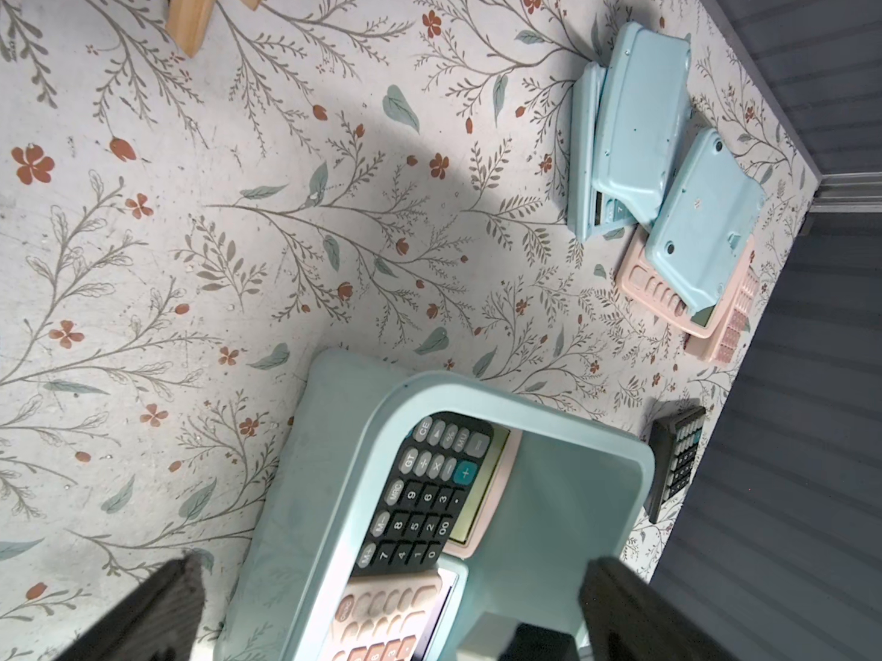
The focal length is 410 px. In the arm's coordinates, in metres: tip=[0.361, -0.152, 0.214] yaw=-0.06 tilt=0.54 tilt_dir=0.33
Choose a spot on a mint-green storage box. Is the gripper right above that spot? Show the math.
Mint-green storage box: at (559, 420)
Where the gripper would land: (236, 355)
Gap right in the picture ≈ 0.126 m
Gap up in the picture ≈ -0.011 m
Picture right, in the arm's axes = (cos(yaw), sin(yaw)) = (cos(-0.06), sin(-0.06)) = (0.998, -0.060)
Picture up, in the arm's axes = (-sin(yaw), cos(yaw)) = (0.060, 0.998)
Move = gap right × picture right + gap up × picture up = 0.126 × (0.998, -0.060) + (-0.011) × (0.060, 0.998) = (0.125, -0.019) m
New position = tip + move = (0.361, -0.152) + (0.125, -0.019) = (0.486, -0.171) m
Distance to move = √(0.125² + (-0.019)²) = 0.126 m
Lined up (within 0.02 m)? 0.126 ≥ 0.02, so no
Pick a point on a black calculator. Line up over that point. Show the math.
Black calculator: at (424, 496)
Where the gripper would land: (236, 355)
Gap right in the picture ≈ 0.102 m
Gap up in the picture ≈ -0.091 m
Picture right, in the arm's axes = (cos(yaw), sin(yaw)) = (cos(-0.06), sin(-0.06)) = (0.998, -0.060)
Picture up, in the arm's axes = (-sin(yaw), cos(yaw)) = (0.060, 0.998)
Move = gap right × picture right + gap up × picture up = 0.102 × (0.998, -0.060) + (-0.091) × (0.060, 0.998) = (0.096, -0.097) m
New position = tip + move = (0.361, -0.152) + (0.096, -0.097) = (0.457, -0.249) m
Distance to move = √(0.096² + (-0.097)²) = 0.136 m
Lined up already (within 0.02 m)? 0.136 ≥ 0.02, so no
